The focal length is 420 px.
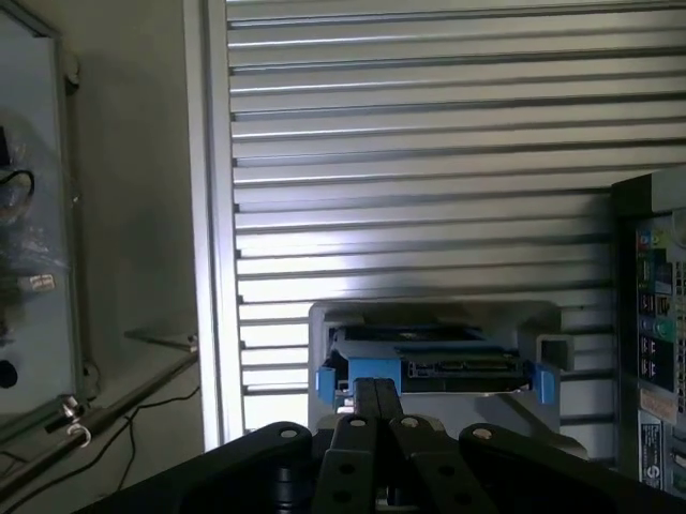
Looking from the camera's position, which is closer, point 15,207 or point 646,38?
point 646,38

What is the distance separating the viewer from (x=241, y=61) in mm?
367

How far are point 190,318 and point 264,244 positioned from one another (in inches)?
35.48

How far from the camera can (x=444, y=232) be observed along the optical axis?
14.29 inches

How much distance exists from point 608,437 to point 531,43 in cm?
34.8

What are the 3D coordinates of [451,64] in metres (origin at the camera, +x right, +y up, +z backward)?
(0.094, 0.170, -0.361)

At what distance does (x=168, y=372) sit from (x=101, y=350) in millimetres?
669

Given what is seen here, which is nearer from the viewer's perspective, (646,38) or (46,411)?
(646,38)

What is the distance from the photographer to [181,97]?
1.169 meters

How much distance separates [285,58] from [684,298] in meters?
0.362

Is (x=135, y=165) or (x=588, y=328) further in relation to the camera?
(x=135, y=165)

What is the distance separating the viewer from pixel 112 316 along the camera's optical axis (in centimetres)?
118.7

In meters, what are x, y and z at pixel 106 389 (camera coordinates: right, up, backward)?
(-0.674, -0.365, -1.195)

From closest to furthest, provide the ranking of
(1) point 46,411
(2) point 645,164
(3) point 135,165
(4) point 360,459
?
(4) point 360,459
(2) point 645,164
(1) point 46,411
(3) point 135,165

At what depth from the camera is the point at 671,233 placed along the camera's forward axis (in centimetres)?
30.4

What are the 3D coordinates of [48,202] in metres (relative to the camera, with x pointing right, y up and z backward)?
(-0.740, 0.149, -1.052)

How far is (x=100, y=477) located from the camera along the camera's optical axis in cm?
120.7

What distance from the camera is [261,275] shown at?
369 mm

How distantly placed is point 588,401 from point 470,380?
8.81 inches

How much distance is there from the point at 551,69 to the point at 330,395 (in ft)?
1.098

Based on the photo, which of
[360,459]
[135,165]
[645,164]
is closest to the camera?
[360,459]

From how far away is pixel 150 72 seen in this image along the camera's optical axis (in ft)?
3.853

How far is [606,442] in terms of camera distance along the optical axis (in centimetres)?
36.3
